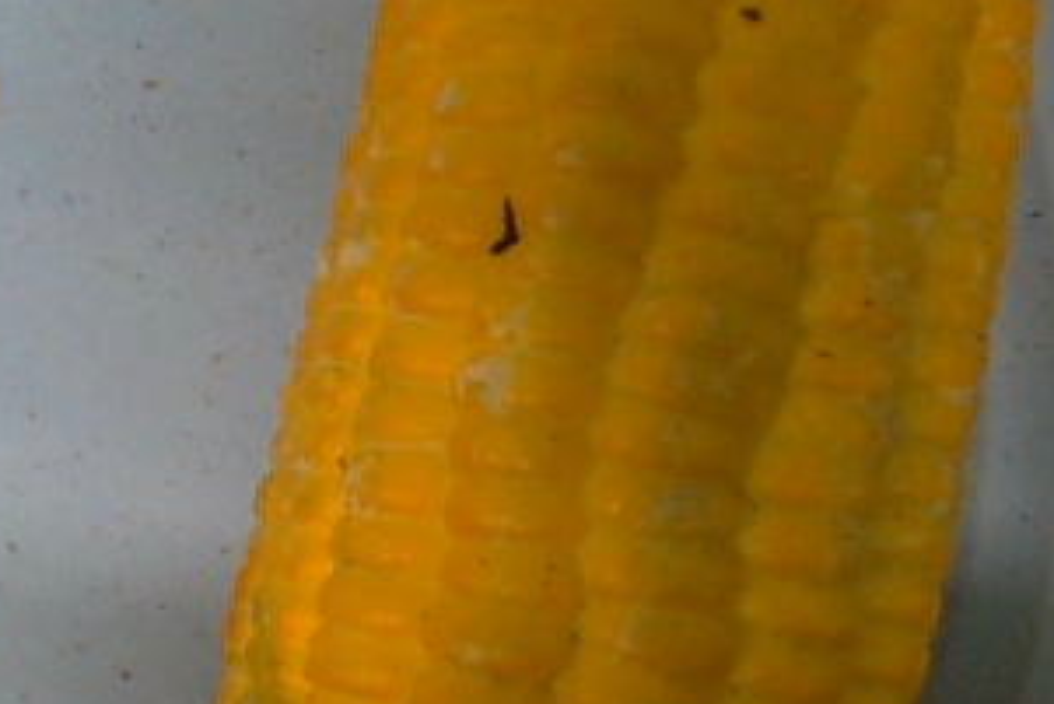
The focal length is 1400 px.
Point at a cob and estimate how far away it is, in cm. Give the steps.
Location: (583, 614)
Opposite edges: (270, 462), (939, 581)
Apparent size = √((939 − 270)² + (581 − 462)²) = 680 px
True size ≈ 4.2 cm
Depth = focal length × true size / apparent size = 1400 × 4.2 / 680 = 8.6 cm
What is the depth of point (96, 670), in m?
0.129
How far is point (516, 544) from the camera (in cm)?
8.0
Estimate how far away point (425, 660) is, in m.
0.081
